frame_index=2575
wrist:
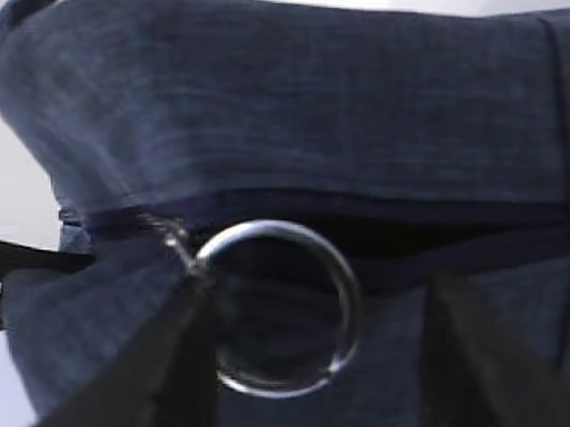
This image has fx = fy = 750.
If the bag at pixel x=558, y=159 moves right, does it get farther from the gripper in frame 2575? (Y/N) Y.
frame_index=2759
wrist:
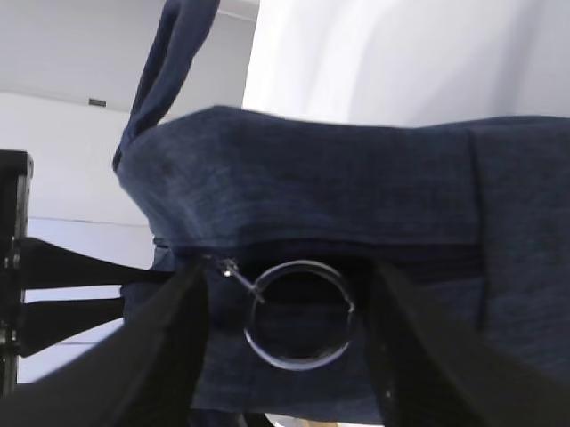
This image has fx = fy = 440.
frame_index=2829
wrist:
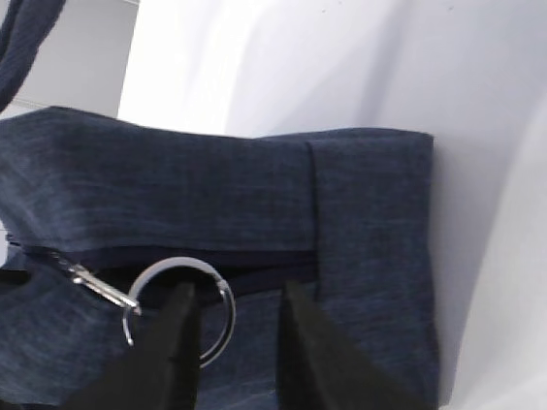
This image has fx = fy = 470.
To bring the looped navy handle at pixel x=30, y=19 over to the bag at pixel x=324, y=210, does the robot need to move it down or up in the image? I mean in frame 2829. Down.
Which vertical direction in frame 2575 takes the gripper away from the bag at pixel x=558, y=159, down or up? Down.
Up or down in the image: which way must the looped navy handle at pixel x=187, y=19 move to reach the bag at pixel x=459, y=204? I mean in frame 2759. Down.
